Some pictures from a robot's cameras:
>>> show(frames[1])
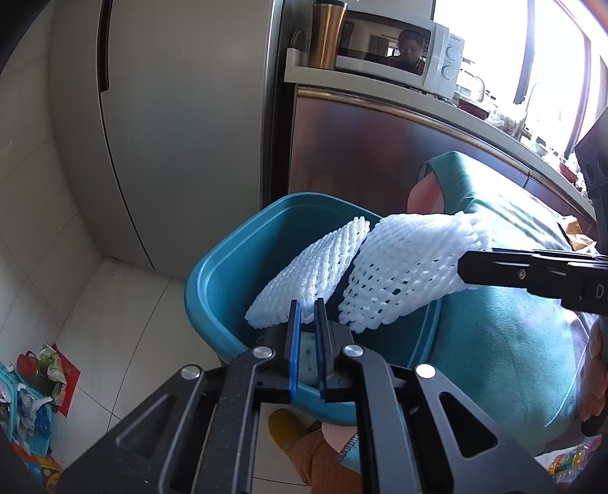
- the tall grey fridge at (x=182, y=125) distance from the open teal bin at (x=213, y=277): 44.6 centimetres
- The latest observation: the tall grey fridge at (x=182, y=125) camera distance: 43.6 centimetres
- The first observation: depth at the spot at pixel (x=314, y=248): 17.3 centimetres
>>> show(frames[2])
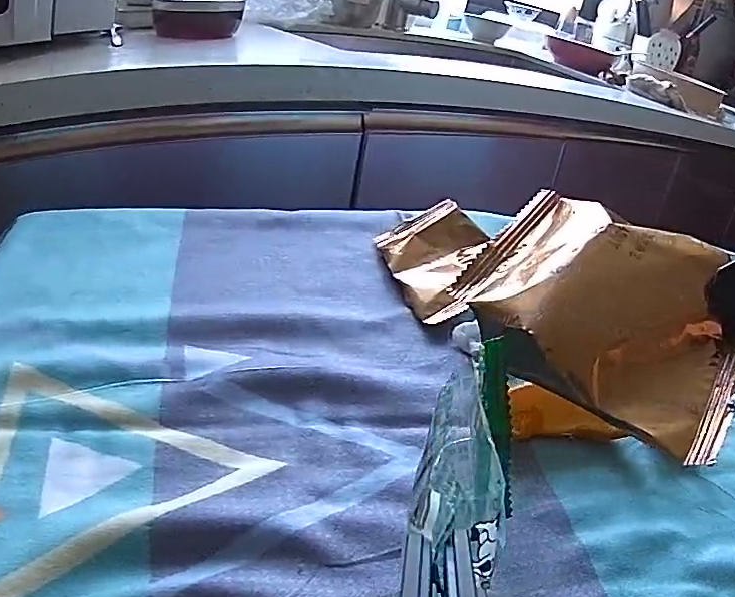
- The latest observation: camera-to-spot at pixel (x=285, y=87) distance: 61.7 centimetres
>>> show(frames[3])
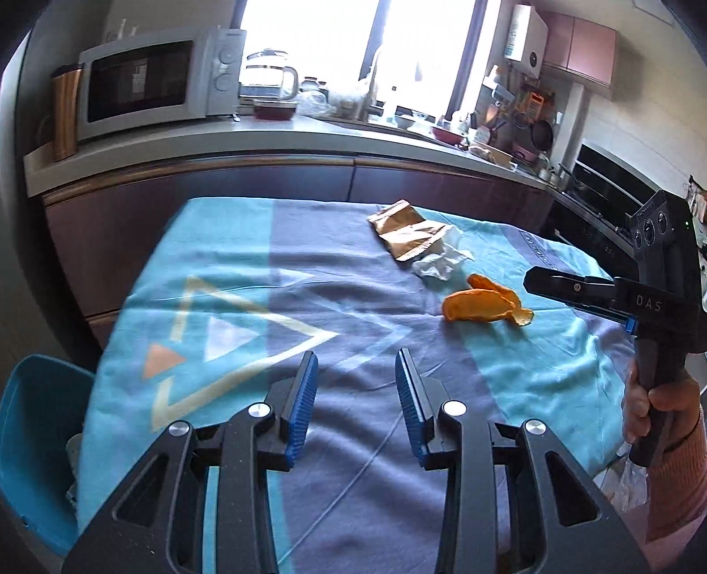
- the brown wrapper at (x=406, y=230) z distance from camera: 35.1 centimetres
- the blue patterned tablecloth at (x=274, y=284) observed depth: 24.0 centimetres
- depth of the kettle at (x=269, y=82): 71.3 centimetres
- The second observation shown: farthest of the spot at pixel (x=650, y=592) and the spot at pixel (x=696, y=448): the spot at pixel (x=650, y=592)
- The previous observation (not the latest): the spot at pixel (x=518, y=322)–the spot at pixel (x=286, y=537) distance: 11.2 centimetres
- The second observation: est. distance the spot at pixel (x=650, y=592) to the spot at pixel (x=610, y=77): 115.9 centimetres
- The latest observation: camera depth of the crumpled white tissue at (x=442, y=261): 31.4 centimetres
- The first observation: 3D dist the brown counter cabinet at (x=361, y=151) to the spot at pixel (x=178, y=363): 88.6 centimetres
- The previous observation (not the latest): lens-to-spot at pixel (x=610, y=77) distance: 114.0 centimetres
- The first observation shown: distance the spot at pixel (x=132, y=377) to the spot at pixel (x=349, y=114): 108.1 centimetres
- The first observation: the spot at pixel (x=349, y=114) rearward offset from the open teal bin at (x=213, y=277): 28.7 centimetres
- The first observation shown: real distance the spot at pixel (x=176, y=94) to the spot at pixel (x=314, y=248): 49.5 centimetres
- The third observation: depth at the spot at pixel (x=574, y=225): 120.5 centimetres
